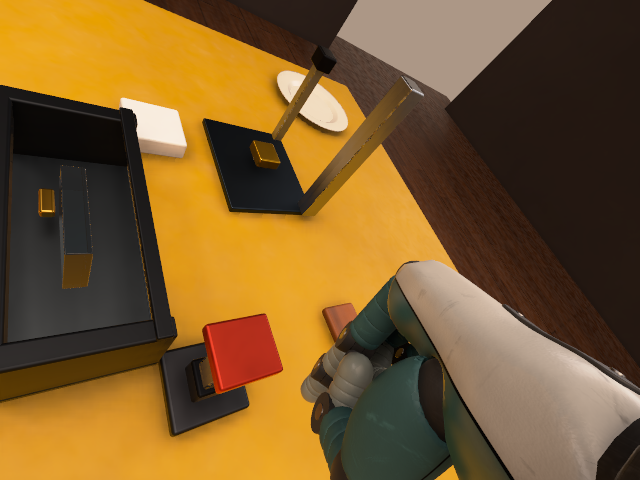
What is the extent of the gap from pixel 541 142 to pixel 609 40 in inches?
48.68

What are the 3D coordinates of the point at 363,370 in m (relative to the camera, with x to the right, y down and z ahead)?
(0.019, 0.057, 0.140)

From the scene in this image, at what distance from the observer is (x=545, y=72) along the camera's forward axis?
423.3 centimetres

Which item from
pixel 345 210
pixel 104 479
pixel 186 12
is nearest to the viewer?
pixel 104 479

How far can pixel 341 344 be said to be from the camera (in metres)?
0.15

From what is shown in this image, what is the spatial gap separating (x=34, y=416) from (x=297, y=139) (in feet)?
2.03

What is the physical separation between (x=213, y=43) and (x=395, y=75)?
462.1 cm

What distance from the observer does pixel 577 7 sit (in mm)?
3971

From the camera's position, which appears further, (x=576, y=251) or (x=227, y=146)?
(x=576, y=251)

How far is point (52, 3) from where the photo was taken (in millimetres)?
531

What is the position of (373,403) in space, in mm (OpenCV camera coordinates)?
(16, 48, 95)

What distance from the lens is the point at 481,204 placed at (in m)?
3.66

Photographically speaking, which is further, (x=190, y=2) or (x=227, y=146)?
(x=190, y=2)

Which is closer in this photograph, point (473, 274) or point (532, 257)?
point (473, 274)

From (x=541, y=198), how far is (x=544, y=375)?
5161 mm

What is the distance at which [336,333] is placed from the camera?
0.46 meters

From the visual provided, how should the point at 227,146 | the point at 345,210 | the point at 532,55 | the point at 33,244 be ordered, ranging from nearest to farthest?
the point at 33,244 → the point at 227,146 → the point at 345,210 → the point at 532,55

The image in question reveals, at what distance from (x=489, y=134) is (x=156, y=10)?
16.750 ft

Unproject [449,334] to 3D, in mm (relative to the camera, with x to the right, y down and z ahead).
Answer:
(37, 27, 91)

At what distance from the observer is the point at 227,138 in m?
0.57

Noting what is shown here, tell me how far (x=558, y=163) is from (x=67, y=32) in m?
5.07

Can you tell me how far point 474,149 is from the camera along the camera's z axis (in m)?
4.92

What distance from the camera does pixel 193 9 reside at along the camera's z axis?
2409 mm
